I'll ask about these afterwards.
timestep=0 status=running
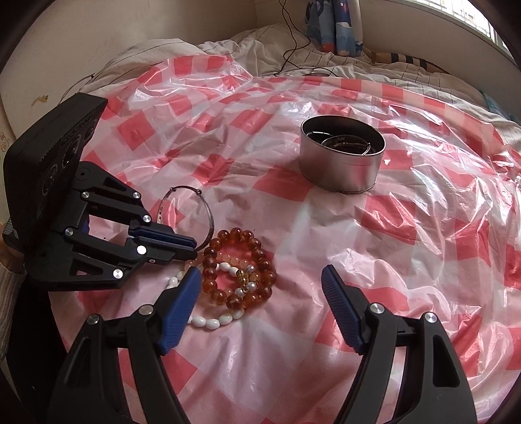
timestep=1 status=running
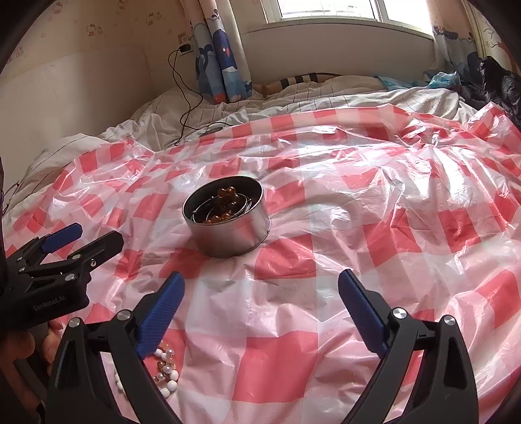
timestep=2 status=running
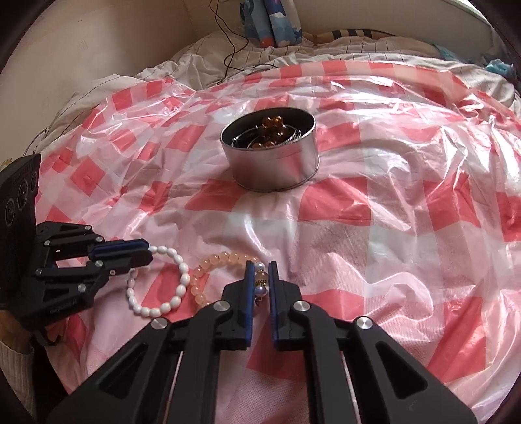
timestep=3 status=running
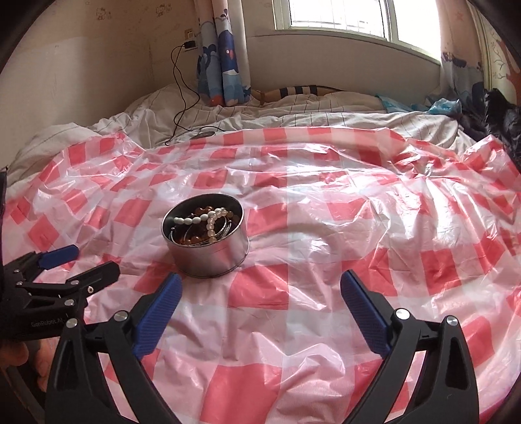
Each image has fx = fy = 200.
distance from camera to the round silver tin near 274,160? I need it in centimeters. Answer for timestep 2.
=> approximately 16.3 centimeters
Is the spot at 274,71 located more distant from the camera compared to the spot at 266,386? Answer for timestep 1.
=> yes
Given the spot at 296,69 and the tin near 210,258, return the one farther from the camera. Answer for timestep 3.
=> the spot at 296,69
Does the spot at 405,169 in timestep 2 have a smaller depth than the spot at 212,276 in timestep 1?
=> yes
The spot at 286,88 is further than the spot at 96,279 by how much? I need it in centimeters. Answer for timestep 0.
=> approximately 35.5 centimeters
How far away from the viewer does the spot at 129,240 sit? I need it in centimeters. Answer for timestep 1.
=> approximately 26.5 centimeters
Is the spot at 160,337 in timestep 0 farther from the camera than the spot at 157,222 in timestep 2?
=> no
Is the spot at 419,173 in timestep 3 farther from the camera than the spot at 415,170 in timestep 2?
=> yes
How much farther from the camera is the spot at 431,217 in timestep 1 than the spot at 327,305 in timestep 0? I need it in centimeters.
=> 4.0 centimeters
